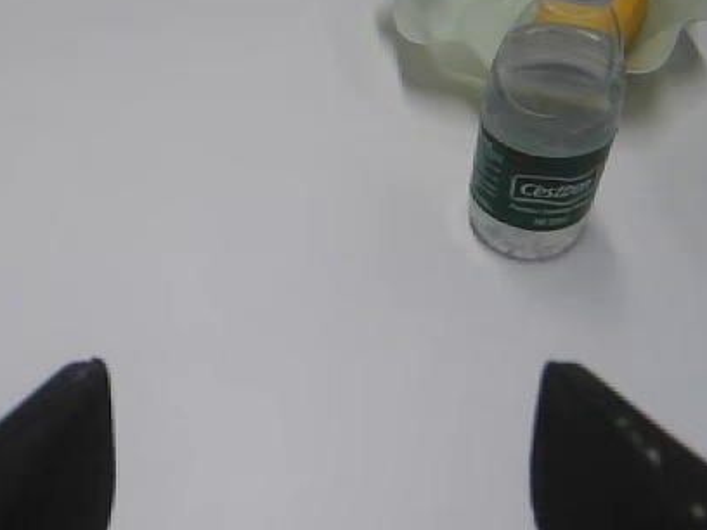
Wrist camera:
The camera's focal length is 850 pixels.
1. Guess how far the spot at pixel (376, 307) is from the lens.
17.0 inches.
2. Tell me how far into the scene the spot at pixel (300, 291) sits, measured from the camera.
17.2 inches.
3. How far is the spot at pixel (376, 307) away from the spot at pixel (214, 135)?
6.2 inches.
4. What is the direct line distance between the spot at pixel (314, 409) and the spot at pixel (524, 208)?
5.5 inches.
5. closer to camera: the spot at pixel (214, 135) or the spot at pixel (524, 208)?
The spot at pixel (524, 208).
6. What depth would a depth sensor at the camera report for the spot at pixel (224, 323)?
16.7 inches.
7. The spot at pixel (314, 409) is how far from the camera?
15.6 inches.
